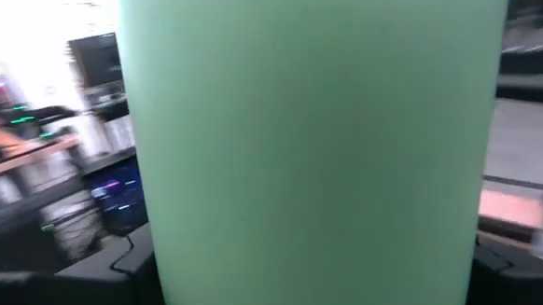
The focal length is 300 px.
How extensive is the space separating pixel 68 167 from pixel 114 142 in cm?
44.8

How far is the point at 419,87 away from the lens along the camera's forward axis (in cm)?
4.5

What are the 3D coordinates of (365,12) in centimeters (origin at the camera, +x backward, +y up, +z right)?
(-4.1, 1.9, 1.2)

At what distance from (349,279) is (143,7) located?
5.5cm

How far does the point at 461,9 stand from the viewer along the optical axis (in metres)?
0.044

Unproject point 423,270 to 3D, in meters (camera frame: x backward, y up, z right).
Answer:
(-0.053, -0.021, 0.027)

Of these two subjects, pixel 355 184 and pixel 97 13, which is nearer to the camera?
pixel 355 184

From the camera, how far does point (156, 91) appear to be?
1.96 inches

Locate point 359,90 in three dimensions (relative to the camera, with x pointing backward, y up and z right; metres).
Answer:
(-0.043, 0.009, 0.012)

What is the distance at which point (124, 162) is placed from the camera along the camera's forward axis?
209.2cm

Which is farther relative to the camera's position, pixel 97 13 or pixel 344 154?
pixel 97 13

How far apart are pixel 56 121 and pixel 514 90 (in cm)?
291.2

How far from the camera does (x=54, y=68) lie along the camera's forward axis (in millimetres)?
2389

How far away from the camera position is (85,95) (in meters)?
2.421

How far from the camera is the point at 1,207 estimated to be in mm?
1903

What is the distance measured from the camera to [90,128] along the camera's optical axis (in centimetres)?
248.5

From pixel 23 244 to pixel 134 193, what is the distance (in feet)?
2.175

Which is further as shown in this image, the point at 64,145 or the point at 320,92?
the point at 64,145

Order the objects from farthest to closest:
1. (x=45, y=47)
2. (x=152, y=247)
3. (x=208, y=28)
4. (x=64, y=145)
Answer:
(x=45, y=47) > (x=64, y=145) > (x=152, y=247) > (x=208, y=28)

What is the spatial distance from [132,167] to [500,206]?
6.844ft

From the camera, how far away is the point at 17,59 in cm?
227.7

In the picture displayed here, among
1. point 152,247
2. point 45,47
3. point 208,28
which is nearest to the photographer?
point 208,28
